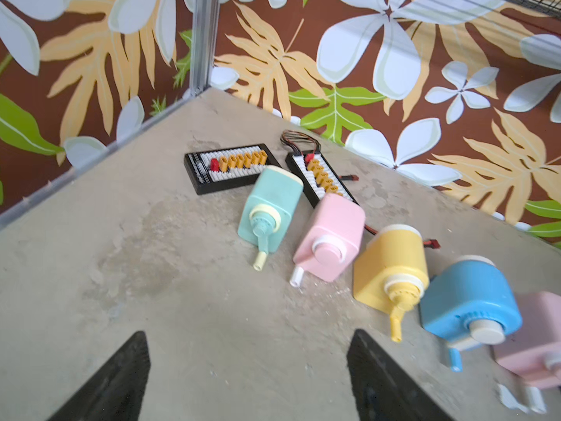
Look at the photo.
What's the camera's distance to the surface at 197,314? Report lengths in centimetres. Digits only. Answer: 26.3
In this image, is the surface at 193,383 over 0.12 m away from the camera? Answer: Yes
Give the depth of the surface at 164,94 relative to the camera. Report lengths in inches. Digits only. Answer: 19.8
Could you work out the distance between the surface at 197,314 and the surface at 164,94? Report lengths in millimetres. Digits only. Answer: 431
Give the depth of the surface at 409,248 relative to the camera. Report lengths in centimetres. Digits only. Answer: 28.8
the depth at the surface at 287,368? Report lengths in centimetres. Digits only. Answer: 26.1
